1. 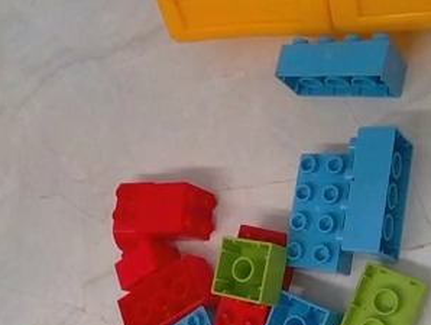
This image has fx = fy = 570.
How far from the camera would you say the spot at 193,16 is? 37.7 centimetres
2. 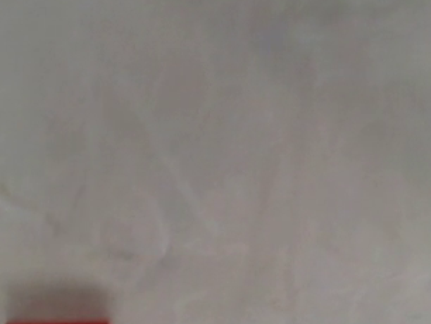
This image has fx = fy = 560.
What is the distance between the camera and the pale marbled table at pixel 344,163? 18.0 centimetres
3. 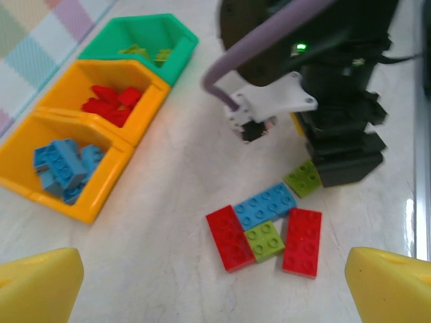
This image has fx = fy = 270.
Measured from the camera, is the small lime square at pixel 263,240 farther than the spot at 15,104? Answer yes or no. no
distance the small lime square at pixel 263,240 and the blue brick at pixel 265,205 3.9 centimetres
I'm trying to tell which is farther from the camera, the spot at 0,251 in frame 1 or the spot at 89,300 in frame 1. the spot at 0,251 in frame 1
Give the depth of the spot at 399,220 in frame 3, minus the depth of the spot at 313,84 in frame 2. 8.5 centimetres
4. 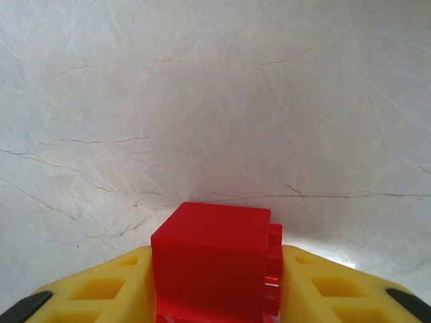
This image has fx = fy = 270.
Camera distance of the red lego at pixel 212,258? 8.2 centimetres
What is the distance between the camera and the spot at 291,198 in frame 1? 34.1 centimetres
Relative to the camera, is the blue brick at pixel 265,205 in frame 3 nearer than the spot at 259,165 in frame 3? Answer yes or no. yes
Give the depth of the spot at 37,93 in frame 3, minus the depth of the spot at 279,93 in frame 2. 45.6 centimetres
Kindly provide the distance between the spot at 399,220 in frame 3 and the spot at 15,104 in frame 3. 73.5 centimetres
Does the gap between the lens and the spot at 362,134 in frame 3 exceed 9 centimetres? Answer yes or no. yes
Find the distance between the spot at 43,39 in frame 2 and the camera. 16.1 centimetres
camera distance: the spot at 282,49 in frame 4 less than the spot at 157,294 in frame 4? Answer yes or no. no
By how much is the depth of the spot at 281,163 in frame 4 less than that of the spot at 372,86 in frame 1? 21.7 centimetres
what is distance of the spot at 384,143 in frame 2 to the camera 18.3 centimetres
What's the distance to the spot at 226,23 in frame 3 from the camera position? 15.7 centimetres
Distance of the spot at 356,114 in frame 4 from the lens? 9.7 centimetres
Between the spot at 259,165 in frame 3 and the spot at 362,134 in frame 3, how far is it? 13.8 centimetres
